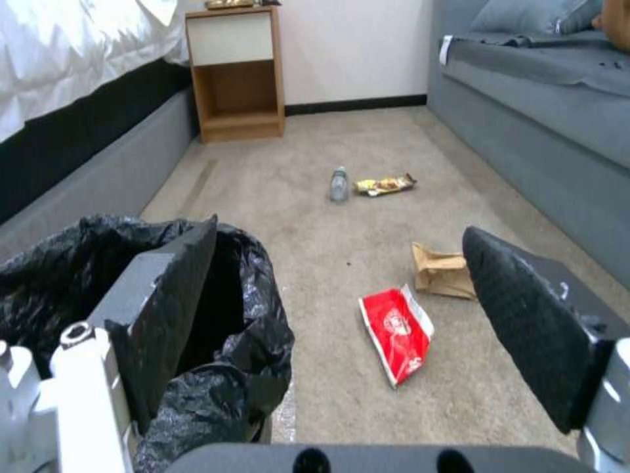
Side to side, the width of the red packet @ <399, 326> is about 10.3 centimeters.
